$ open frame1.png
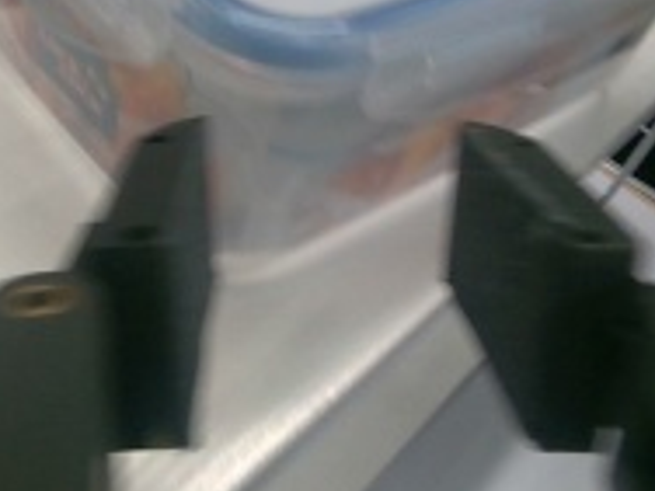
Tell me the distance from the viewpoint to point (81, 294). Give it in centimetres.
7.4 cm
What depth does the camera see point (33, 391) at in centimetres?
6.1 cm
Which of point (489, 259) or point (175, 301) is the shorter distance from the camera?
point (175, 301)
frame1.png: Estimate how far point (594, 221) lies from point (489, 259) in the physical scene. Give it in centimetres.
1.8 cm
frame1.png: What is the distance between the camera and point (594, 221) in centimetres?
8.9 cm
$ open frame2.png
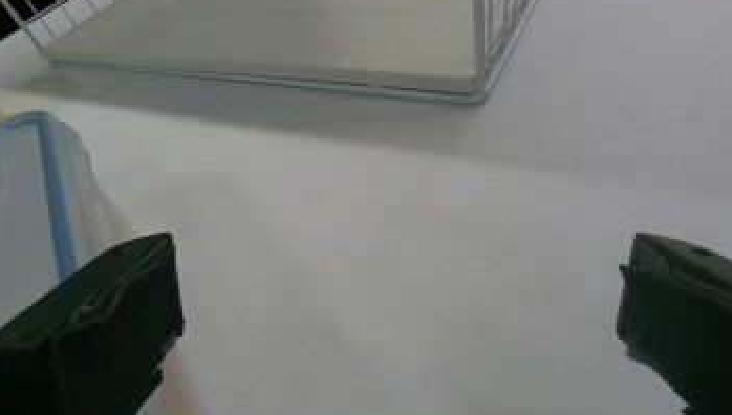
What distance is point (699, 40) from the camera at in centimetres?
23.8 cm
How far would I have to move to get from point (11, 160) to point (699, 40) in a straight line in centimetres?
31.6 cm
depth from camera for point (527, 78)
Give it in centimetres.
24.5 cm
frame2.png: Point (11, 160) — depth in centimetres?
16.1 cm
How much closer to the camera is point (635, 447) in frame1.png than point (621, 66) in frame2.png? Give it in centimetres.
15.7 cm
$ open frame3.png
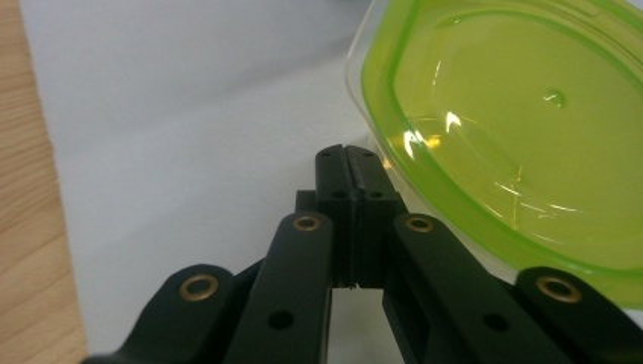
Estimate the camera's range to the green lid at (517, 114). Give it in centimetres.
16.1 cm
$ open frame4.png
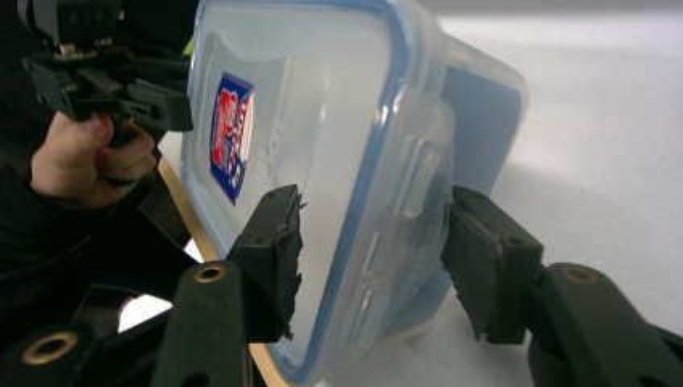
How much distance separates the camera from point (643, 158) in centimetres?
13.1 cm
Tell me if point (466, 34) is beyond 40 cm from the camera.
no
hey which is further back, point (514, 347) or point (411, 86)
point (514, 347)
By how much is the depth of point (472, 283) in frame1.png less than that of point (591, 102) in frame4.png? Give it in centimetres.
3.8 cm
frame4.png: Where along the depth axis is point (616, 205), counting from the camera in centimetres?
13.0 cm
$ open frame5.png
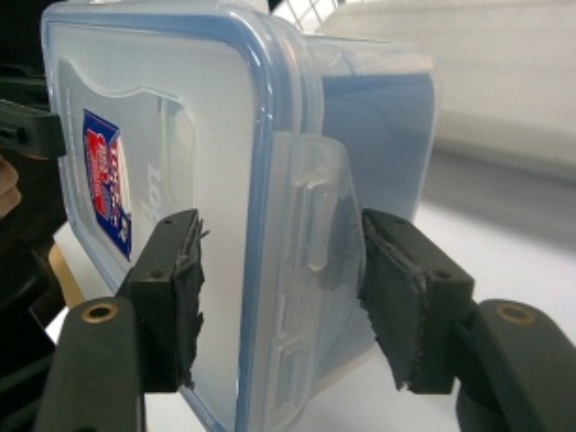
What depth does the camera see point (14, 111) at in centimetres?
20.0 cm
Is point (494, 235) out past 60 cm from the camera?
no
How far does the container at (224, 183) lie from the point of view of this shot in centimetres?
9.8 cm
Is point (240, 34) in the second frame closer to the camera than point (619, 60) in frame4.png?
no
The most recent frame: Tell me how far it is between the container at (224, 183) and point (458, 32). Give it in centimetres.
30.3 cm
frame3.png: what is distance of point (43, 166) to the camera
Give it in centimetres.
12.9 cm
